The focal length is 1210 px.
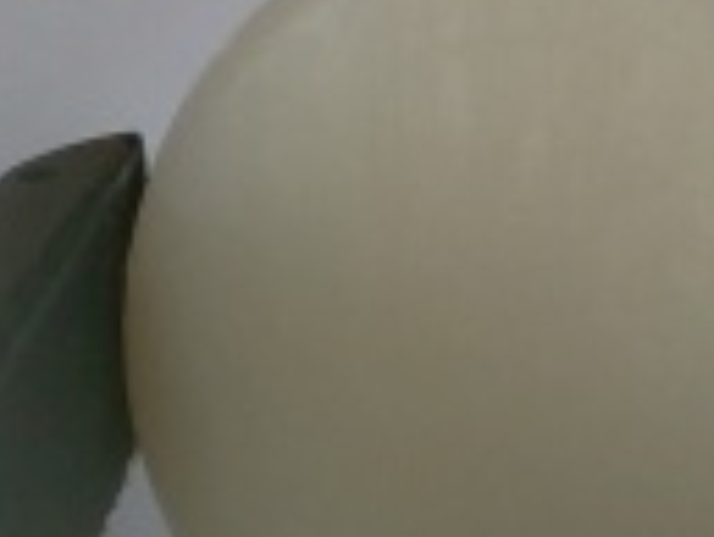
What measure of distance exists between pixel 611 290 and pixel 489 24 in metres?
0.019

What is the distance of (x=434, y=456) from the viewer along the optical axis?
8.2 cm

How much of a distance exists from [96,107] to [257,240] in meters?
0.104

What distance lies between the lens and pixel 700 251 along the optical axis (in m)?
0.077

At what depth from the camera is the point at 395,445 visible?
0.082m

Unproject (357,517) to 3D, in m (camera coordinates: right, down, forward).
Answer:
(0.000, 0.017, 0.084)

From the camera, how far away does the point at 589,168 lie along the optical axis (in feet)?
0.254

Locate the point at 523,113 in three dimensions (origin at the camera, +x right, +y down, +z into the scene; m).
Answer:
(0.011, -0.010, 0.078)

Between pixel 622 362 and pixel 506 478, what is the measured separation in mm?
11

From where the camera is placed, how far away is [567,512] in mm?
81

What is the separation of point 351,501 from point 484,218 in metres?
0.021

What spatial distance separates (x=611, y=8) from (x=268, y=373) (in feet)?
0.112

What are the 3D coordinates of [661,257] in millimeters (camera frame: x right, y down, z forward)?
(20, -1, 77)

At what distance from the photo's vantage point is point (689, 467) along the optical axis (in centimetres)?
7.9

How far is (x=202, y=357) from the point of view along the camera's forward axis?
0.284 feet

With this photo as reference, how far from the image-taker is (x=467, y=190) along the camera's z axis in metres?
0.079

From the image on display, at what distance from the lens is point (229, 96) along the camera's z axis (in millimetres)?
85
